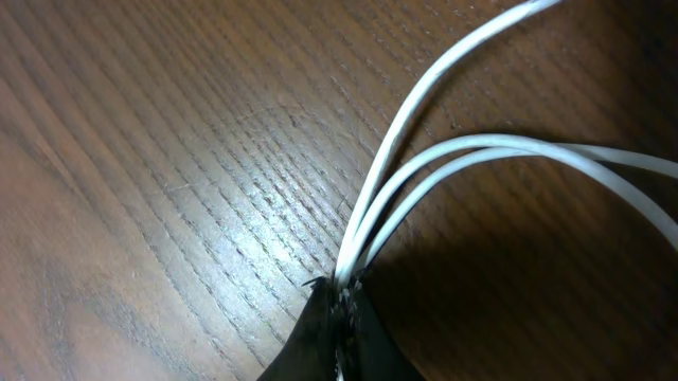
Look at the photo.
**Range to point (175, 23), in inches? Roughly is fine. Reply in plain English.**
The range from the camera to point (175, 23) is 4 inches.

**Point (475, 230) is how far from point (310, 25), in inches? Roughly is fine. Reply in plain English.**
Straight-line distance, point (310, 25) to point (475, 230): 3 inches.

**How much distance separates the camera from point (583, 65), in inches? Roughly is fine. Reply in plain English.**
Looking through the camera, point (583, 65) is about 3 inches away.

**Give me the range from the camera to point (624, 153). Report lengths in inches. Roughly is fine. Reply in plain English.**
Point (624, 153) is at a depth of 3 inches.

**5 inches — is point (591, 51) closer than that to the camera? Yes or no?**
yes

